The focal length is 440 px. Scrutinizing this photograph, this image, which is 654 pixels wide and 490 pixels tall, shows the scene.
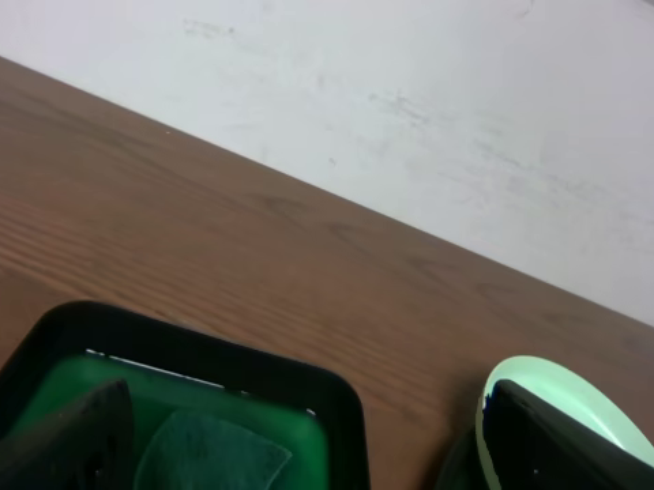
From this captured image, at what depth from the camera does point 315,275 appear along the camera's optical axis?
432mm

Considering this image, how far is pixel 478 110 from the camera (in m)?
0.551

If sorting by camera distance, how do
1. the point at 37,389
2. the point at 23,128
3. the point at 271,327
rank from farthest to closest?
1. the point at 23,128
2. the point at 271,327
3. the point at 37,389

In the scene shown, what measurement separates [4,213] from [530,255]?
0.635m

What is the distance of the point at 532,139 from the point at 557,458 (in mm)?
569

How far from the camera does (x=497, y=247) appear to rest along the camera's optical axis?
0.649 meters

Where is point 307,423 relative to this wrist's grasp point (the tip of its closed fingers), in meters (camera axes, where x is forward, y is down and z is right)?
(0.194, 0.084, -0.008)

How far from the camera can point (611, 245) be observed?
641mm

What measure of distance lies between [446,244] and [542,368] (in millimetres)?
273

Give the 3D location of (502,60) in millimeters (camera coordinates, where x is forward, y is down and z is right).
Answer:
(521, -215, 204)

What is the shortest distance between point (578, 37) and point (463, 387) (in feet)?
1.344

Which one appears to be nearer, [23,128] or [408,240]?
[23,128]

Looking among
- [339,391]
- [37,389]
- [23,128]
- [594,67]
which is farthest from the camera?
[594,67]

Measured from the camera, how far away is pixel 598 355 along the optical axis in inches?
21.31

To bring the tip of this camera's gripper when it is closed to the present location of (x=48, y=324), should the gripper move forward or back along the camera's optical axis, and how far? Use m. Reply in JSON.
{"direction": "forward", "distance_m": 0.136}

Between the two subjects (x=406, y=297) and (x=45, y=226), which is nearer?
(x=45, y=226)

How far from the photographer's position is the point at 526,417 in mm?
80

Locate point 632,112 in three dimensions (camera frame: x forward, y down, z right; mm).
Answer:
(544, -161, 369)

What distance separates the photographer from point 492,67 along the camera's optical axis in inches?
20.65

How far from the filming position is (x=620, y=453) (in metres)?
0.065

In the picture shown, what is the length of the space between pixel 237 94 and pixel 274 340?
1.138 ft

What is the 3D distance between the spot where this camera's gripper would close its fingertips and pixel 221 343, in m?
0.189

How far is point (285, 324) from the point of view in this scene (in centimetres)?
35.8

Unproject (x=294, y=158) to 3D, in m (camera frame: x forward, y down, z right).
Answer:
(0.593, -0.116, -0.043)

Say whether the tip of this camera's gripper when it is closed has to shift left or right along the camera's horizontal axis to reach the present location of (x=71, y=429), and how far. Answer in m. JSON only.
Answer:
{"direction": "left", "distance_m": 0.037}

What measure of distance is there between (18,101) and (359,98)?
38.4cm
